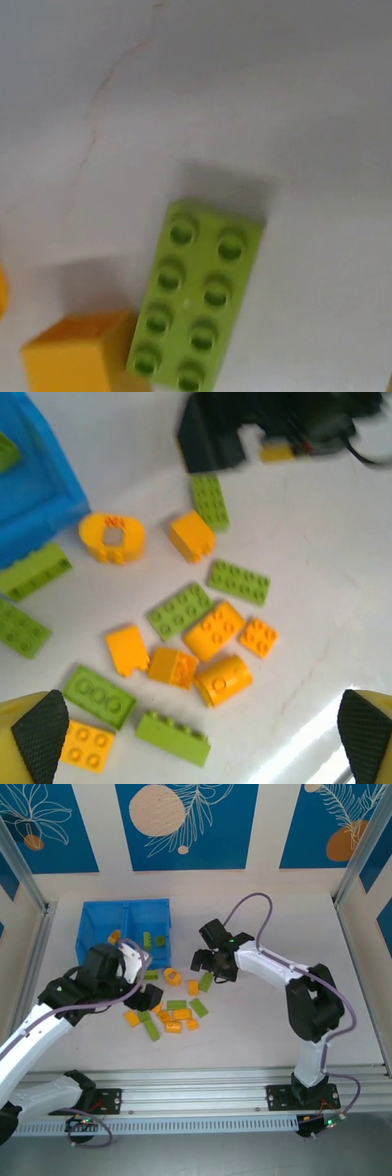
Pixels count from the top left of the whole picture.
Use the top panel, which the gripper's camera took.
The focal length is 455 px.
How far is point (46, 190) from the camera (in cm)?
18.0
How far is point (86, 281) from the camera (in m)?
0.182
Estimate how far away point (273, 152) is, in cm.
15.4
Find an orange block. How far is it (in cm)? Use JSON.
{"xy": [81, 383], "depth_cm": 15.3}
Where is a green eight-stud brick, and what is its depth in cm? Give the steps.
Position in the image: (196, 297)
Endpoints: (148, 284), (237, 312)
Size in the image = sqrt((237 - 148)^2 + (312 - 284)^2) = 93 px
True size: about 3.2 cm
Distance from the camera = focal length * true size / size in the image = 455 * 3.2 / 93 = 15.7 cm
